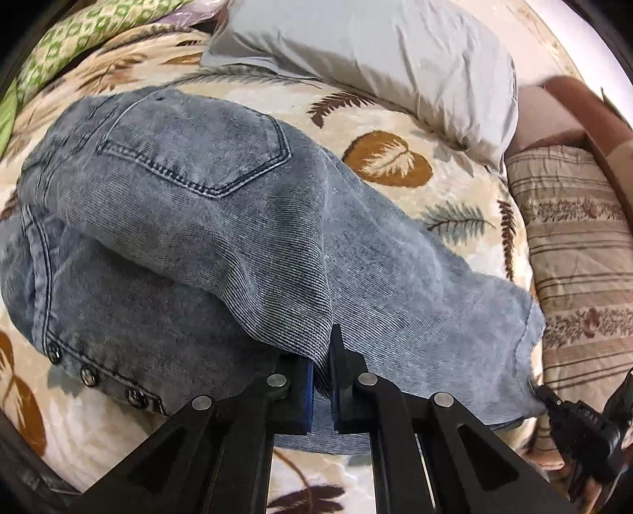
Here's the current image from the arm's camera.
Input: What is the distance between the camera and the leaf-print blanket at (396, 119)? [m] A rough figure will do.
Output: 0.32 metres
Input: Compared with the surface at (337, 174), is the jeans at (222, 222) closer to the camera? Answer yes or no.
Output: Yes
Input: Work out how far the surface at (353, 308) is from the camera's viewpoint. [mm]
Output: 127 millimetres
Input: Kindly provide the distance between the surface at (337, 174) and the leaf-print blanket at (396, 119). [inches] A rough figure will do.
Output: 10 inches
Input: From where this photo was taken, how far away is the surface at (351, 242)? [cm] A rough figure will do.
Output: 14 centimetres
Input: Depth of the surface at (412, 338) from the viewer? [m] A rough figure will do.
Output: 0.14 metres
